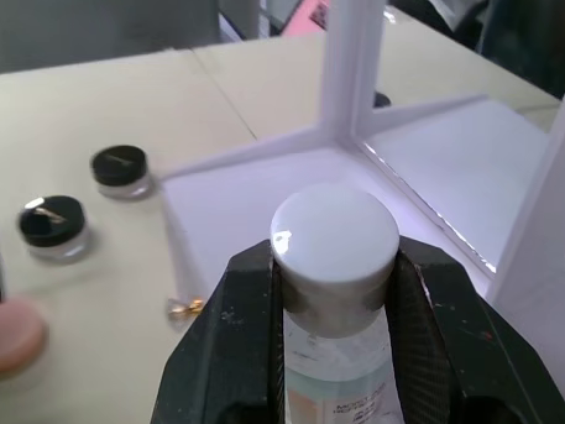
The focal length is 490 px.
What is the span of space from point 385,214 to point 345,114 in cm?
22.4

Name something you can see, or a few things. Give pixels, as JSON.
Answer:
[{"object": "clear bottle", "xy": [334, 324]}]

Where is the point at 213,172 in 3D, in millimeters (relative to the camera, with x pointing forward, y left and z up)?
(289, 41, 24)

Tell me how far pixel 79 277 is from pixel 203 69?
0.38 m

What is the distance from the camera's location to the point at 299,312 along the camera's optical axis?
0.09 m

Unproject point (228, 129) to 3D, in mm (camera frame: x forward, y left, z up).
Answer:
(548, 61, 93)

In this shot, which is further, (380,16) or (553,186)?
(380,16)

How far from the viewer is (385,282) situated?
0.286 ft

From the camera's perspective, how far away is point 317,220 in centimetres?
9.1

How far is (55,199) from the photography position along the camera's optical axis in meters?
0.40

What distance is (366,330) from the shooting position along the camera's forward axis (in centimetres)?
9.6

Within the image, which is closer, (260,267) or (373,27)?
(260,267)

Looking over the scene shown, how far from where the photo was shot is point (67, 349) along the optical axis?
1.087 ft

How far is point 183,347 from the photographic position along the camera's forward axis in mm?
68

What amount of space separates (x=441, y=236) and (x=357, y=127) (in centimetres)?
10.0

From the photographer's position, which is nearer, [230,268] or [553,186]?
[230,268]

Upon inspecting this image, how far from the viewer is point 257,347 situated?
0.07 m
